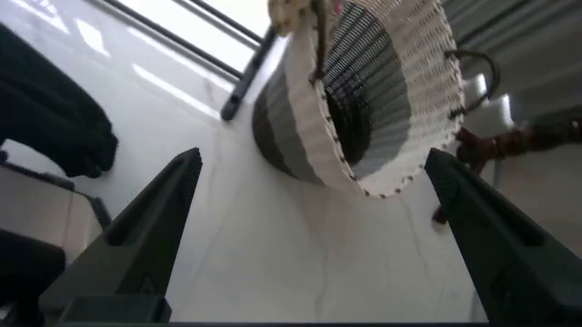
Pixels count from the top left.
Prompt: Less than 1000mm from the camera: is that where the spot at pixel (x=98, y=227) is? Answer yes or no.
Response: yes

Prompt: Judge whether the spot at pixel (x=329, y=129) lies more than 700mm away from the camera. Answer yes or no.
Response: no

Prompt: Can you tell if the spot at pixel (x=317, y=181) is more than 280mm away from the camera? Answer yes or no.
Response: yes

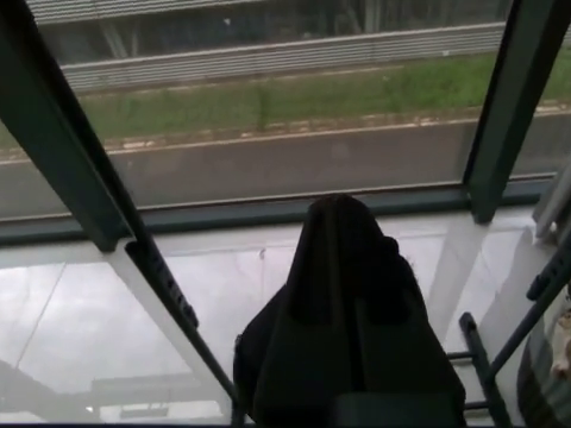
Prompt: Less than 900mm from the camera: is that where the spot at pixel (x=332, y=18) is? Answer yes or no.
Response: no

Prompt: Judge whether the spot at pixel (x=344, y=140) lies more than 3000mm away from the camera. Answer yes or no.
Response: no

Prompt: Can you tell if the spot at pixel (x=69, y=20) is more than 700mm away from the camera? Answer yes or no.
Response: yes

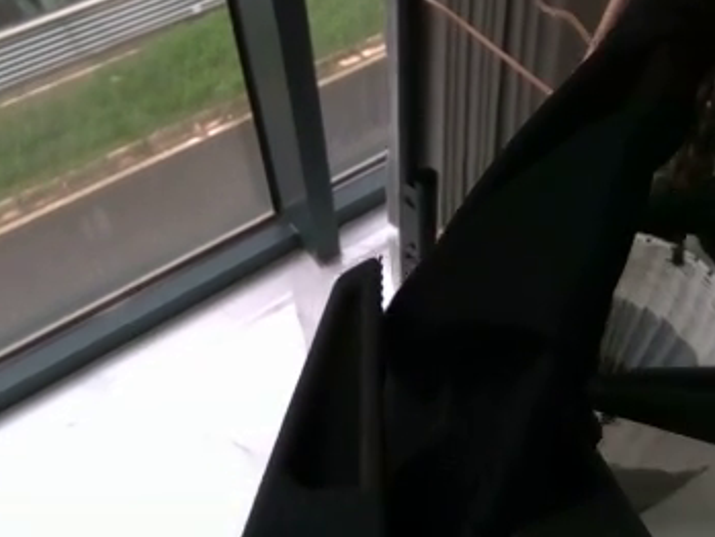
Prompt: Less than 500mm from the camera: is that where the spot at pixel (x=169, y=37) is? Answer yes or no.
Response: no

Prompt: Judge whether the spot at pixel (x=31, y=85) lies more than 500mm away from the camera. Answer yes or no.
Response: yes

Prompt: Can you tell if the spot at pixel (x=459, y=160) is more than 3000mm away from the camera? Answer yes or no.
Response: no

